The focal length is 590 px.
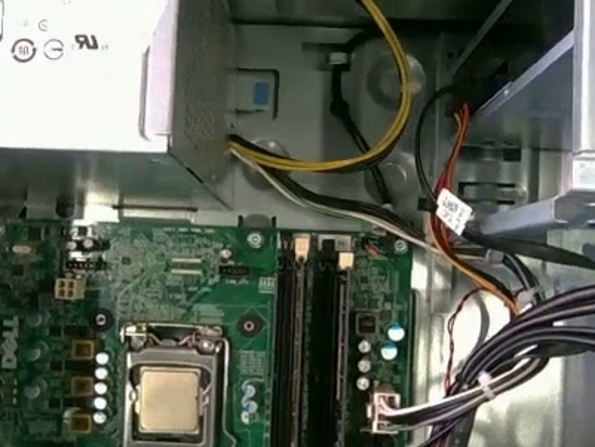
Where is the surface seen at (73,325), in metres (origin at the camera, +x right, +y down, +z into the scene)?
(-0.112, 0.051, 0.290)

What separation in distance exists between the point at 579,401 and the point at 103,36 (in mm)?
290

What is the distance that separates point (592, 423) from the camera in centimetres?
30.8

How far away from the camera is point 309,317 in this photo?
289 mm

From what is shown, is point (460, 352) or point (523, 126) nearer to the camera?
point (523, 126)

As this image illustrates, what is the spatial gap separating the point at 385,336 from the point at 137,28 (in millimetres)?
191

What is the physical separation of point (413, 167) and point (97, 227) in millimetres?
165

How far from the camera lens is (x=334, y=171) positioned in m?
0.278

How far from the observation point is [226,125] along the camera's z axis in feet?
0.906

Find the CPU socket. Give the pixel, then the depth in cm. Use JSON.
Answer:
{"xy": [168, 398], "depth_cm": 28.2}

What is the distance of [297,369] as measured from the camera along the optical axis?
28.5 centimetres

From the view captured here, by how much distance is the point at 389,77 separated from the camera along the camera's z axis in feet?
1.031

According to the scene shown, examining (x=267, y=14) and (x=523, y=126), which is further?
(x=267, y=14)

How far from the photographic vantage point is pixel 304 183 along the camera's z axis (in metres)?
0.304

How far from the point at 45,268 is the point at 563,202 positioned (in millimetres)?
240

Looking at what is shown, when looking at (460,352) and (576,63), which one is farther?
(460,352)

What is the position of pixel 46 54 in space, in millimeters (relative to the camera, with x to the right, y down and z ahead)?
(-67, -45, 159)

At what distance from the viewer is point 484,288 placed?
0.279 m
